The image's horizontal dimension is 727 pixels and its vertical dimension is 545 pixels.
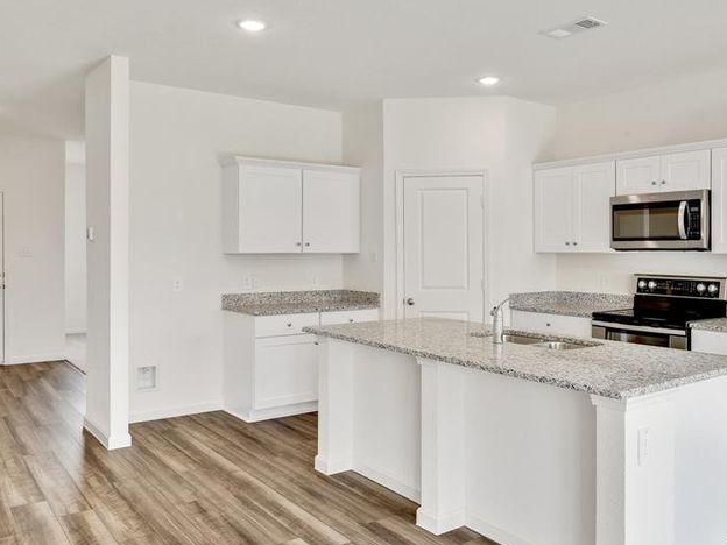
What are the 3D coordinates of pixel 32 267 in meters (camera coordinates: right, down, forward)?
(-3.91, -0.07, 7.86)

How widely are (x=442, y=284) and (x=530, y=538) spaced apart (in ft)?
9.42

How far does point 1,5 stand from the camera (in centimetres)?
342

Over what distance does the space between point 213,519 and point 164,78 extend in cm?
322

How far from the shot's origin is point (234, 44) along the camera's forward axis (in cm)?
405

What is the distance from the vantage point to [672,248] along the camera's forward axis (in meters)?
4.48

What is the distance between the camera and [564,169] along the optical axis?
17.2 ft

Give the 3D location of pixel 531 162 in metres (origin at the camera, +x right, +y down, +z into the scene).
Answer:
(1.46, -0.96, 5.58)

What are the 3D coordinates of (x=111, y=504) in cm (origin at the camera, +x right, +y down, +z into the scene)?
(-132, 122, 351)

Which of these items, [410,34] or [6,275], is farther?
[6,275]

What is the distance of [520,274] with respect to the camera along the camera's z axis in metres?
5.51

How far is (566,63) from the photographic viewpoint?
4.38 m

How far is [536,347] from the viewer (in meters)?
3.10

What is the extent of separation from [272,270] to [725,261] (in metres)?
3.57

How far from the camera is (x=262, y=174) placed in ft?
17.4

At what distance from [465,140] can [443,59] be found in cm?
119

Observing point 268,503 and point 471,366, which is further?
point 268,503

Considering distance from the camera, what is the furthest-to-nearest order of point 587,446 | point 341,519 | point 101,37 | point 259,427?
1. point 259,427
2. point 101,37
3. point 341,519
4. point 587,446

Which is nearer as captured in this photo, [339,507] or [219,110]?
[339,507]

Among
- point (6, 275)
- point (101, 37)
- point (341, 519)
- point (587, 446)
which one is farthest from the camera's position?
point (6, 275)

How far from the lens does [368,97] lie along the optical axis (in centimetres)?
540

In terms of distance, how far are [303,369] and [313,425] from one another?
1.58 feet

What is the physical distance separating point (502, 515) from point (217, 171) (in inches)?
144
